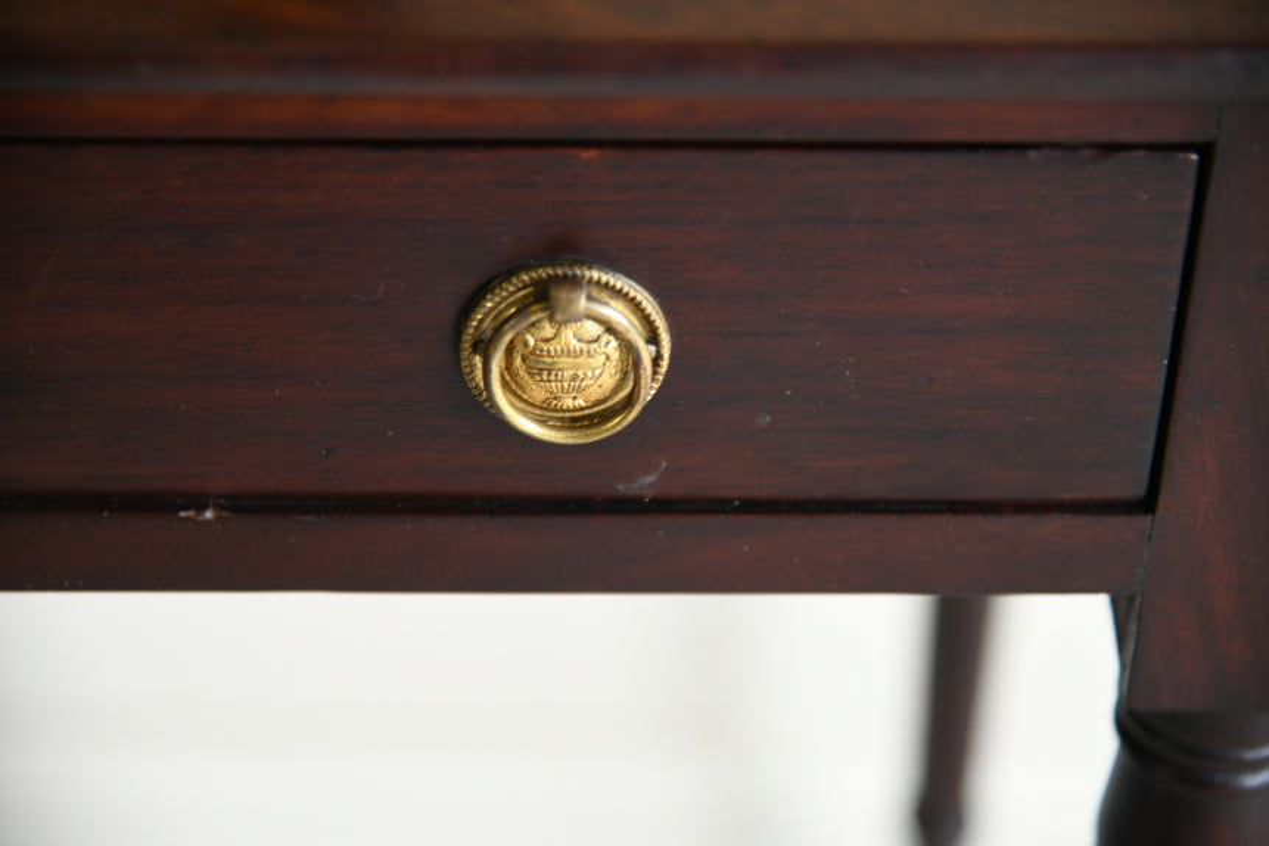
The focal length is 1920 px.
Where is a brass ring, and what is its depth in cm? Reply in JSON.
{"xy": [565, 350], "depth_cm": 36.8}
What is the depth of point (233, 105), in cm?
34.8
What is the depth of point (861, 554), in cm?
40.3
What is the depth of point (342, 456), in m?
0.391
